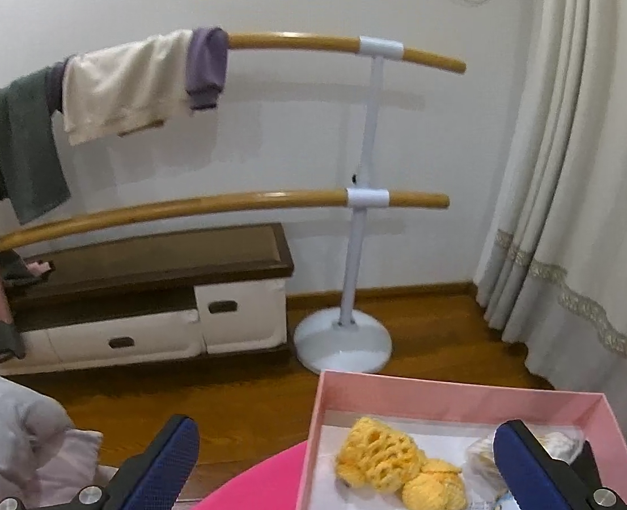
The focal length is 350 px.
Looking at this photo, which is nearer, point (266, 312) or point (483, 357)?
point (266, 312)

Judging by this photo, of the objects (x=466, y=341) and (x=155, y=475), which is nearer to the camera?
(x=155, y=475)

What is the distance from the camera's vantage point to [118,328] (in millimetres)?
935

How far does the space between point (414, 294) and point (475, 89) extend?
0.97m

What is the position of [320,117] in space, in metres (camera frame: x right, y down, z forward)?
(0.016, -0.451, 1.108)

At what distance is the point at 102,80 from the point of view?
621 millimetres

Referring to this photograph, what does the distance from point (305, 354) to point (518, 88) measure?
4.445ft

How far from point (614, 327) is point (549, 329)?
319 millimetres

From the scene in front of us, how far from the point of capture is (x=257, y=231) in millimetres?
1262

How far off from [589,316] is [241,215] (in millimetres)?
1256

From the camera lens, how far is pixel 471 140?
4.119 ft

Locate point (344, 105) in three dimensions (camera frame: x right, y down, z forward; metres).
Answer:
(0.092, -0.493, 1.103)

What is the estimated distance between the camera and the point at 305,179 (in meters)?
1.21

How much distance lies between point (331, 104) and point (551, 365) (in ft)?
4.08

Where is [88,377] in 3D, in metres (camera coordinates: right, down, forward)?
(-0.890, 0.428, 1.137)

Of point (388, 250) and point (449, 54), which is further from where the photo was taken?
point (388, 250)

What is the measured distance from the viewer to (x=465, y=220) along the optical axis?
145.3cm

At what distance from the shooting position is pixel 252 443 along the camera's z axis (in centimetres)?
99.6

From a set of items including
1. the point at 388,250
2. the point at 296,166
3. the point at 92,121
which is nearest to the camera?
the point at 92,121

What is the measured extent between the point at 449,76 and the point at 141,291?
125.7 centimetres

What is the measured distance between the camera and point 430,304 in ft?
5.45

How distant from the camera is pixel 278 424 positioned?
1.06m

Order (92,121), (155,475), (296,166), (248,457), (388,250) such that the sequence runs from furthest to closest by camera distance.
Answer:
(388,250) > (296,166) > (248,457) > (92,121) > (155,475)
